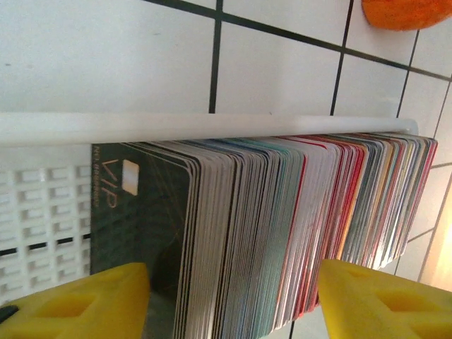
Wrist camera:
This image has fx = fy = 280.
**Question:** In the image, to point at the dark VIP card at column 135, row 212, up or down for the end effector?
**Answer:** up

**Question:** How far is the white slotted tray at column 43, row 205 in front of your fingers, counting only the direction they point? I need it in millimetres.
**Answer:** 23

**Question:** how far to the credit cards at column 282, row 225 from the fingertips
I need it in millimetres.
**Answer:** 28

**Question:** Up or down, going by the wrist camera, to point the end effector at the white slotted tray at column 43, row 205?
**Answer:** up

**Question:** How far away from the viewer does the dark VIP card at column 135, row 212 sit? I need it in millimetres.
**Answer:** 92

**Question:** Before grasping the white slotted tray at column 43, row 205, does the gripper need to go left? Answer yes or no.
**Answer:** Yes.

